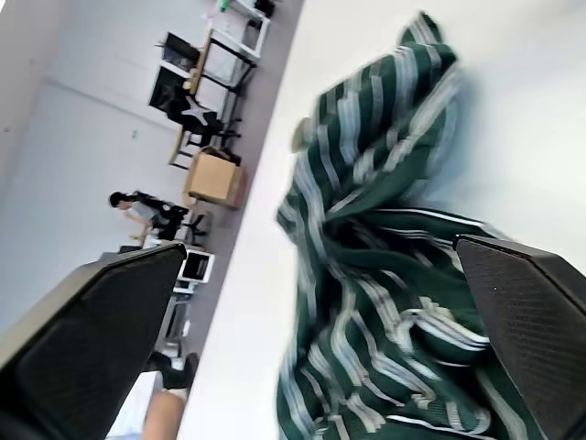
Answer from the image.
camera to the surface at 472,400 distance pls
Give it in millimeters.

121mm

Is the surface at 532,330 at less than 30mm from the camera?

no

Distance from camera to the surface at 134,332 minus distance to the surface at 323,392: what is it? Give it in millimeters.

-126mm

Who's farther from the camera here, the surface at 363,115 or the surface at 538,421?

the surface at 363,115

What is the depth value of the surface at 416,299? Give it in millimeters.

155mm

